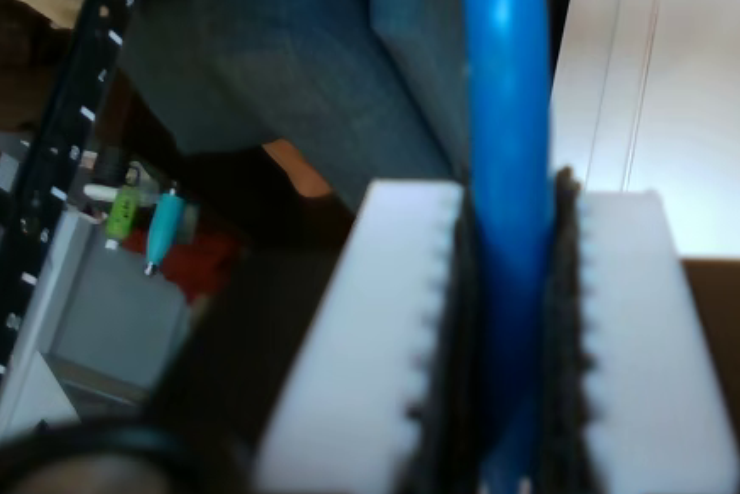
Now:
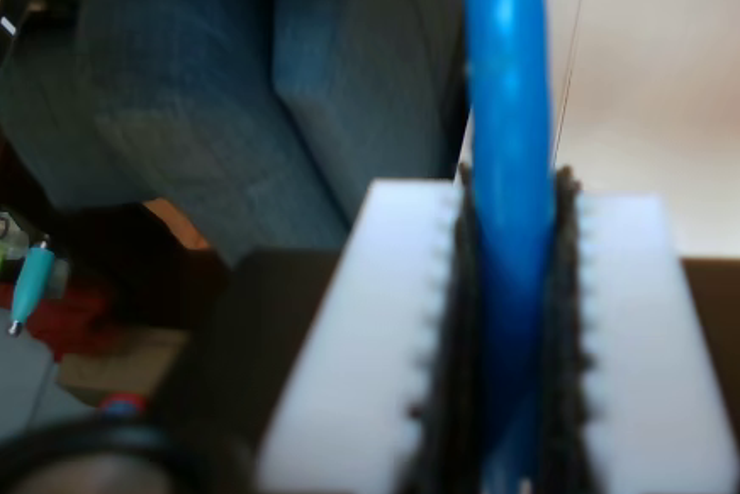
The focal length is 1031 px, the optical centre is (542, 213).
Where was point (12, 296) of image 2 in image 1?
[146, 241]
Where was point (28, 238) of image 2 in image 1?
[158, 185]
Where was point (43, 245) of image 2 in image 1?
[172, 192]
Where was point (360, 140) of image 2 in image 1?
[453, 76]
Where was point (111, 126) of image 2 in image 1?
[229, 67]
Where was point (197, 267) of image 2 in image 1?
[312, 210]
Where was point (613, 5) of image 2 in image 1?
out of view
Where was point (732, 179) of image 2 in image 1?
out of view
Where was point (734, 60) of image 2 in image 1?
out of view
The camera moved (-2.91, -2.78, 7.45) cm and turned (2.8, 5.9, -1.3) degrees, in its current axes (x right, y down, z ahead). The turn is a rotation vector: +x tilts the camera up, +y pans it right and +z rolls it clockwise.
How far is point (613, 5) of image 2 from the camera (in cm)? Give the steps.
Same point in image 1: out of view, so can't triangulate
Depth by eye ≈ 194.3 cm
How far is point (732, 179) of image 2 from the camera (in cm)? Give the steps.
Same point in image 1: out of view, so can't triangulate
Depth by eye ≈ 177.3 cm
